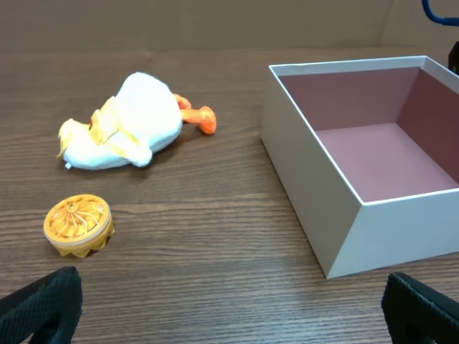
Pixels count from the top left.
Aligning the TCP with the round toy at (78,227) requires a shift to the left.
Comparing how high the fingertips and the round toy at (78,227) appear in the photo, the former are lower.
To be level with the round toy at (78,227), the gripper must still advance 13.0 centimetres.
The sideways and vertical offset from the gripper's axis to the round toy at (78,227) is 12.3 centimetres left and 7.4 centimetres down.
